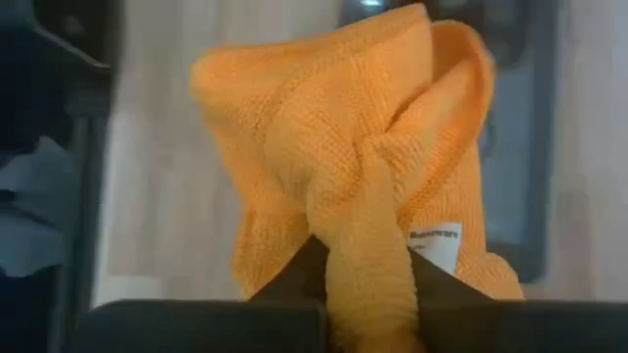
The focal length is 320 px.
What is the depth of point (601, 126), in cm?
15.7
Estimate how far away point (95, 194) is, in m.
0.164
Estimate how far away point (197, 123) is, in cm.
16.8
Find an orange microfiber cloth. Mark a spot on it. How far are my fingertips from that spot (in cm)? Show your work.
Where the fingertips would meet: at (346, 233), depth ~ 10.9 cm
Orange microfiber cloth: at (345, 109), depth ~ 10.8 cm
Forward = object depth - fingertip depth = 10.8 - 10.9 = -0.1 cm
Right of the fingertips ~ 0.0 cm
Down from the fingertips ~ -4.2 cm
Total distance = sqrt(forward**2 + right**2 + down**2) = sqrt((-0.1)**2 + 0.0**2 + (-4.2)**2) = 4.2 cm
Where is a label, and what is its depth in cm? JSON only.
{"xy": [435, 240], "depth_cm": 11.4}
